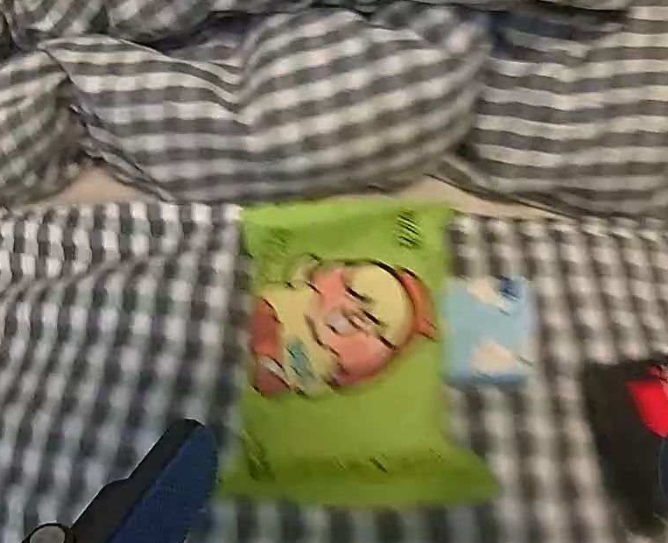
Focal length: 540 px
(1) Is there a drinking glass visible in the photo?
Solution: No, there is not.
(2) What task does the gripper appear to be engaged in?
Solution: The gripper appears to be approaching items lying on checked fabric, possibly to pick one up.
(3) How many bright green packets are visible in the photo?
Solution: There is one bright green packet.
(4) Please report the distance between the lens and the spot at pixel 462,9.
Solution: Maybe 0.250 m.
(5) Give me the range from the camera to the spot at pixel 629,393.
Solution: Its depth is about 0.197 m.
